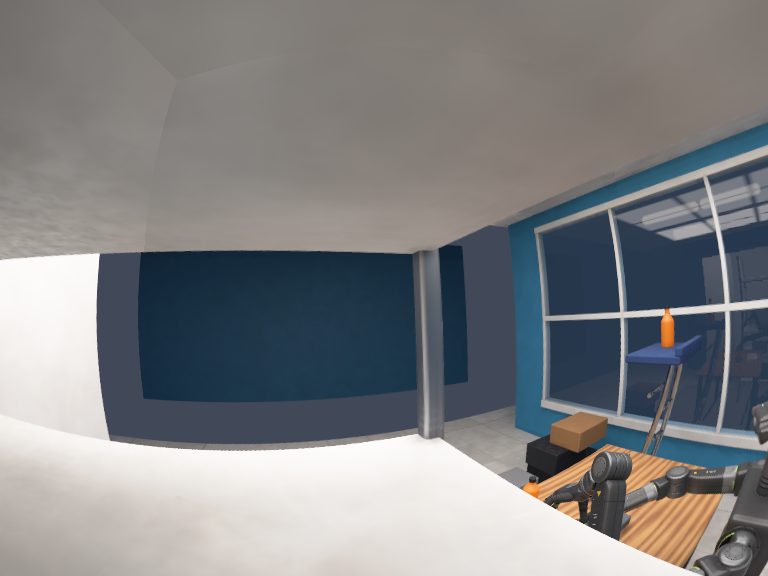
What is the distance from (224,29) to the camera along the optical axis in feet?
0.283

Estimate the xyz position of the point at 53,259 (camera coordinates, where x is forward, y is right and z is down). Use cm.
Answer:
(74.2, -138.9, -12.0)

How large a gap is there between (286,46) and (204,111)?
72 mm

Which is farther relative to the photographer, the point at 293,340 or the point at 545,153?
the point at 293,340

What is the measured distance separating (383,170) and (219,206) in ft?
0.607

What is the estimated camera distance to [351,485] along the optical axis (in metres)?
0.371

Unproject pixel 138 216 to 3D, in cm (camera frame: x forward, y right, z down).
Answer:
(27.9, -29.5, -8.6)

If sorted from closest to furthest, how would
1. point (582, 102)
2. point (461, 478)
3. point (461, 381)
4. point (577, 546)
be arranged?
point (582, 102)
point (577, 546)
point (461, 478)
point (461, 381)

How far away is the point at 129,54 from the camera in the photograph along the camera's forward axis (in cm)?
7.8

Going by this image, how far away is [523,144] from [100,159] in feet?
1.082

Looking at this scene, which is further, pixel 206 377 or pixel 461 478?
pixel 206 377

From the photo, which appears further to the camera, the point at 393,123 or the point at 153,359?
the point at 153,359

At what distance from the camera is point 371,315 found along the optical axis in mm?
6962

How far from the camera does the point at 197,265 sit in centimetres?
583.2

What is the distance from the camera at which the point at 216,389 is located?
5697 millimetres

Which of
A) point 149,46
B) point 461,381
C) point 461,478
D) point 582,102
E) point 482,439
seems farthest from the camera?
point 461,381

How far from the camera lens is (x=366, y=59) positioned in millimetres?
120

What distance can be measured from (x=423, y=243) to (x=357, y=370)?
653.9cm

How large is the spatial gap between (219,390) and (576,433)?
6432 mm

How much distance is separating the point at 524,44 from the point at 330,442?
15.117ft

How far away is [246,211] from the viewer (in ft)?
1.043

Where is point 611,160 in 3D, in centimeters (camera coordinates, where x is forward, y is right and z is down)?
(19.9, 19.7, -11.1)

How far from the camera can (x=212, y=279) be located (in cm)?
591.9
